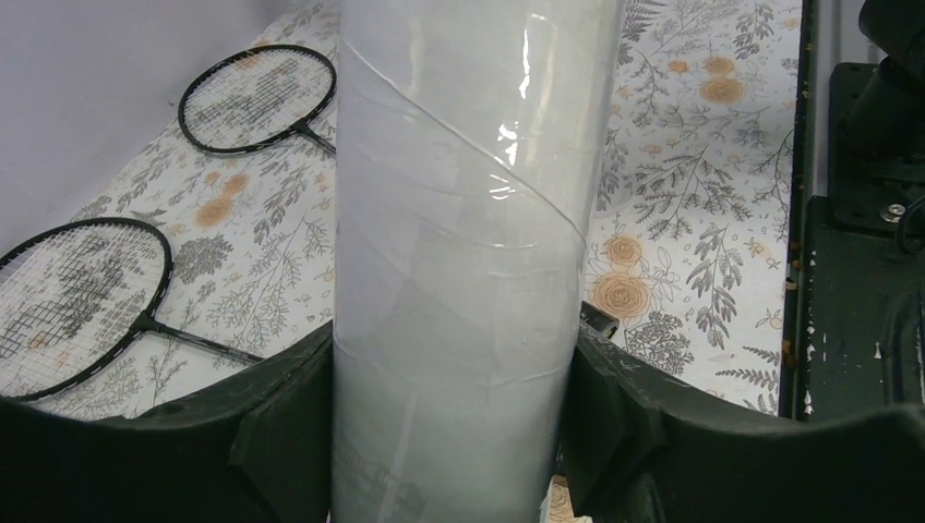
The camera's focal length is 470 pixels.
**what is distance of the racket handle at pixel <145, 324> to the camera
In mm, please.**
403 mm

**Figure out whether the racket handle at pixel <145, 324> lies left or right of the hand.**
left

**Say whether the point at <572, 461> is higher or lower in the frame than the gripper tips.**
lower

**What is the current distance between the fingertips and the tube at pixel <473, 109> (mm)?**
82 mm

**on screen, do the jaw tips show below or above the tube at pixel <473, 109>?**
below

